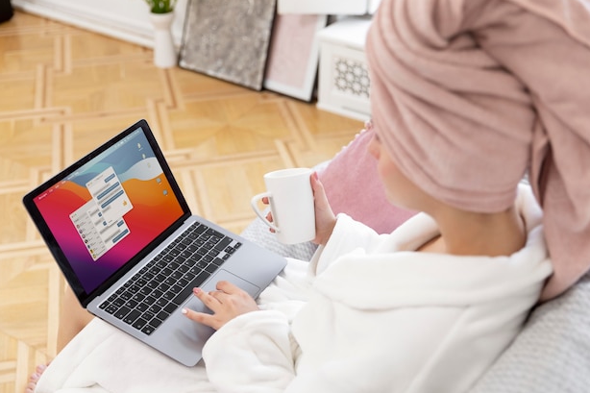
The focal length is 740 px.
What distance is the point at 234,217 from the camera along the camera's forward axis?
2.62m

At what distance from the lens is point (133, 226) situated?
1500 mm

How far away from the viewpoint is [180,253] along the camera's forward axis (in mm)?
1543

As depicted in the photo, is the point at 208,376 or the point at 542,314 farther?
the point at 208,376

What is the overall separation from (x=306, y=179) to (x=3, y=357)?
3.74ft

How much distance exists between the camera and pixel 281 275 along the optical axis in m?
1.55

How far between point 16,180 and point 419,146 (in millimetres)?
2224

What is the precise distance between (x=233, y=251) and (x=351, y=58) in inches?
65.7

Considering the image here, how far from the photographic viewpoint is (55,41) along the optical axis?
3.85 meters

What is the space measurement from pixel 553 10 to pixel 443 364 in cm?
48

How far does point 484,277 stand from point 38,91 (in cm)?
288

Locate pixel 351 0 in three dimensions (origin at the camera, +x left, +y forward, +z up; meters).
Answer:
(-0.23, 3.00, 0.79)

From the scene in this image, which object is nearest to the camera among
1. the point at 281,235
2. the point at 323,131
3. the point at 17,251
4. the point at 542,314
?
the point at 542,314

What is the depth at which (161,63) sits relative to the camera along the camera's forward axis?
3.61 meters

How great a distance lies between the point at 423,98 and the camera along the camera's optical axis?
0.88 m

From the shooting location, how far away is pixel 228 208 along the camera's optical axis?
267 centimetres

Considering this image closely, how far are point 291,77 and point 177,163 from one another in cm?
73

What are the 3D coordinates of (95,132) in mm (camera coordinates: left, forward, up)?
(832, 3109, 269)

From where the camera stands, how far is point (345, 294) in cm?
109

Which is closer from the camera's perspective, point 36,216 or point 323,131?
point 36,216

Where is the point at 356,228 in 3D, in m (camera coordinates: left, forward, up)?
(-0.12, 1.45, -0.06)

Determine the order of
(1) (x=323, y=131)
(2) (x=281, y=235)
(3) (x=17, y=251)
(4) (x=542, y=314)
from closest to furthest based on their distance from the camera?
(4) (x=542, y=314)
(2) (x=281, y=235)
(3) (x=17, y=251)
(1) (x=323, y=131)

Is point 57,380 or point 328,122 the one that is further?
point 328,122
